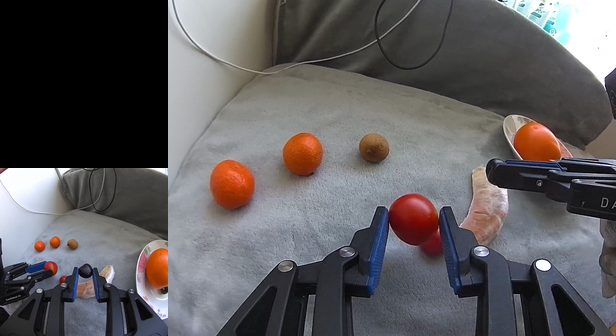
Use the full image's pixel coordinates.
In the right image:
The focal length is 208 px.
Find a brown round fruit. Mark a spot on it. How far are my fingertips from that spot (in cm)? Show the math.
Where the fingertips would meet: pixel (414, 213), depth ≈ 13.1 cm
Brown round fruit: pixel (373, 147), depth ≈ 18.6 cm
Ahead = object depth - fingertip depth = 18.6 - 13.1 = 5.5 cm
Right of the fingertips ≈ -3.7 cm
Down from the fingertips ≈ -4.5 cm
Straight-line distance = √(ahead² + right² + down²) = √(5.5² + (-3.7)² + (-4.5)²) = 8.0 cm
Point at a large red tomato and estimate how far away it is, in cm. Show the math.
Location: (414, 218)
Opposite edges: (393, 232), (434, 205)
Size in the image = √((434 - 393)² + (232 - 205)²) = 49 px
Actual size ≈ 2.9 cm
Depth = focal length · actual size / size in the image = 208 · 2.9 / 49 = 12.3 cm
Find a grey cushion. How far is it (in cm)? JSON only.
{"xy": [317, 103], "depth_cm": 22.8}
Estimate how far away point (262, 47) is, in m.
0.226
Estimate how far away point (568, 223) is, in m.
0.226
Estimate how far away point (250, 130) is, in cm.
16.9
